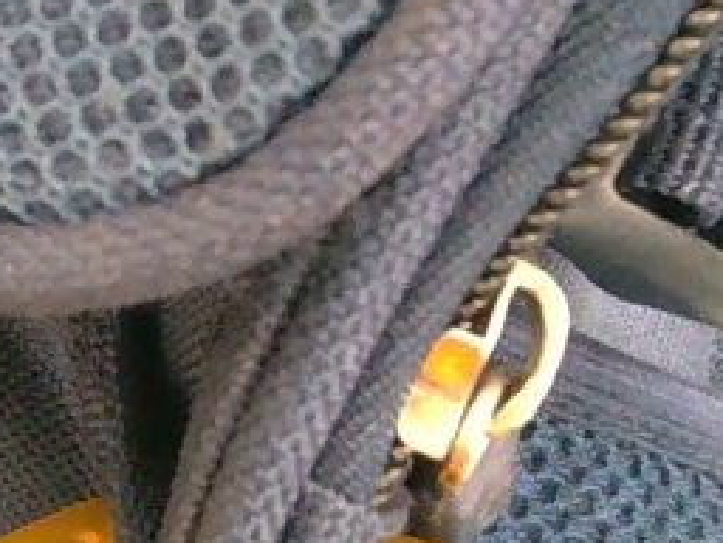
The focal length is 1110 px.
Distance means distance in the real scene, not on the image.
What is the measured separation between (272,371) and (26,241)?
16mm

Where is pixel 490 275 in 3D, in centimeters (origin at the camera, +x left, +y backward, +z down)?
(-0.8, -6.9, 0.0)

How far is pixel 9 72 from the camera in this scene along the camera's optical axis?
5.9cm

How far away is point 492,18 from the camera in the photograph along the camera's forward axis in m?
0.06

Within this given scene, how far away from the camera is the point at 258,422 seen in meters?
0.07

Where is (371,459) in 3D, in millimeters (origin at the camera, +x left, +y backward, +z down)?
(0, -68, 11)

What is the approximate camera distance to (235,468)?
0.07 meters

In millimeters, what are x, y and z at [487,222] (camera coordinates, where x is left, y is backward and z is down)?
(-7, -66, -3)

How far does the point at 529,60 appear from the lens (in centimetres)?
6.4

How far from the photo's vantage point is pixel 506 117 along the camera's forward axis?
65mm

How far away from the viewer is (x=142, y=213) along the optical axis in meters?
0.06

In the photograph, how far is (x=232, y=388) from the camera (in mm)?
65

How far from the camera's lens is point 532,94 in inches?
2.59
